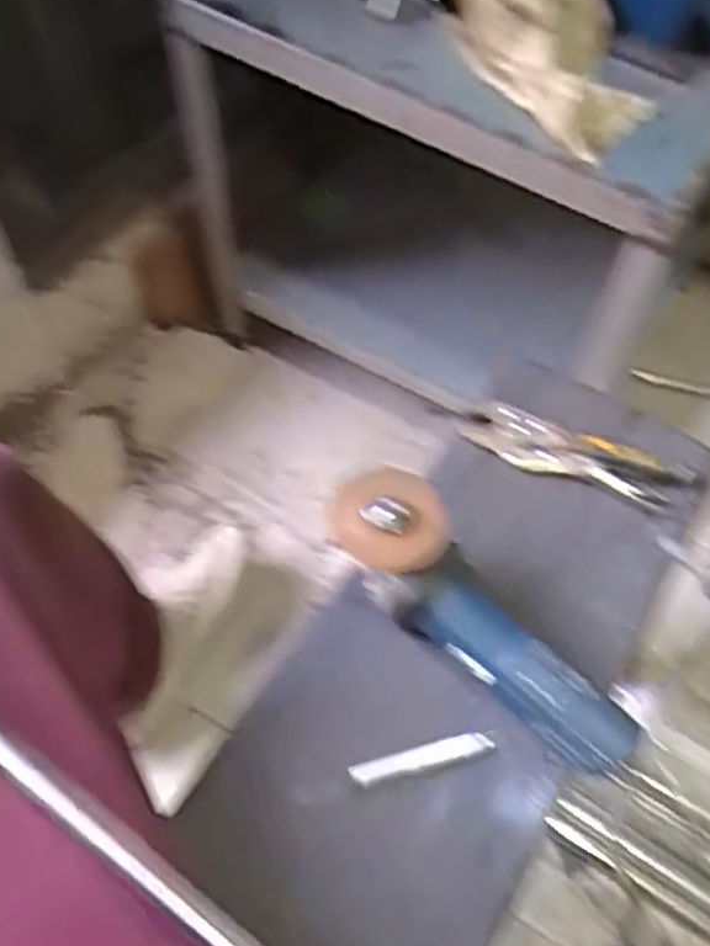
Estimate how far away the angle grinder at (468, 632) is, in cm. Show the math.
Opposite edges: (348, 480), (603, 773)
Real size ≈ 30.6 cm
Apparent size = √((603 - 348)² + (773 - 480)²) = 388 px
Focal length ≈ 800 px
Depth = focal length × real size / apparent size = 800 × 30.6 / 388 = 63.1 cm
